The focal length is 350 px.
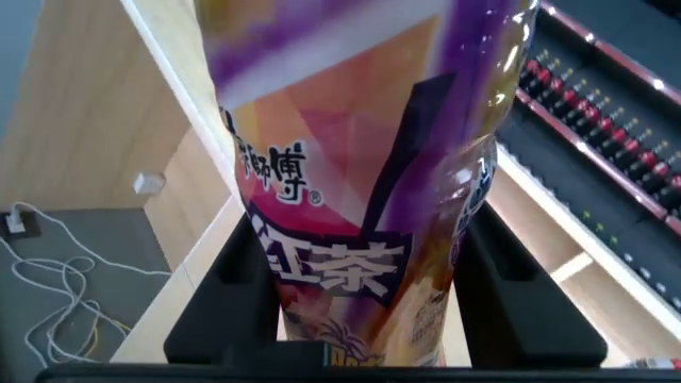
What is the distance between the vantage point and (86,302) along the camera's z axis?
112.5 cm

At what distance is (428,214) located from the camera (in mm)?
69

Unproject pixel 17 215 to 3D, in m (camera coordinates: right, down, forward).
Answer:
(-1.084, 0.083, 1.182)

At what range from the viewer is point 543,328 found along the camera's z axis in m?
0.068

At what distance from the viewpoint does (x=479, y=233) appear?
93 mm

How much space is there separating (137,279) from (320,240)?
1.439 meters

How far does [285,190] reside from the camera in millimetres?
67

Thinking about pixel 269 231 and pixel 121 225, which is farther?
pixel 121 225

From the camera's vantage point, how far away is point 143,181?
1.332 metres

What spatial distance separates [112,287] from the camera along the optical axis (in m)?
1.202

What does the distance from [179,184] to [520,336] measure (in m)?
1.427

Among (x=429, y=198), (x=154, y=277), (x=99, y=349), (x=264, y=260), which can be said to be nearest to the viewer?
(x=429, y=198)

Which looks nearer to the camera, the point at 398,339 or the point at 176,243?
the point at 398,339

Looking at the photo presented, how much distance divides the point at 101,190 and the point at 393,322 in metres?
1.492

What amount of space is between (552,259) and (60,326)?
131.0 centimetres

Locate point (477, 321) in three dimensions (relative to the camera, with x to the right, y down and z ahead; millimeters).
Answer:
(34, 32, 86)

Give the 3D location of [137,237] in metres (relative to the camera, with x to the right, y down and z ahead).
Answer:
(-0.796, 0.186, 1.389)

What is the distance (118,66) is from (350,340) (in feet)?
3.858

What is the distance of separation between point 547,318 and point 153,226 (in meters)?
1.603

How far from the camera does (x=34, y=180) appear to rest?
3.640 feet

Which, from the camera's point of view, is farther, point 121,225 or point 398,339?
point 121,225

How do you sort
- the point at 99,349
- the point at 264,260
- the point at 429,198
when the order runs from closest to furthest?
1. the point at 429,198
2. the point at 264,260
3. the point at 99,349

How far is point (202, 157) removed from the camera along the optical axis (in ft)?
4.107
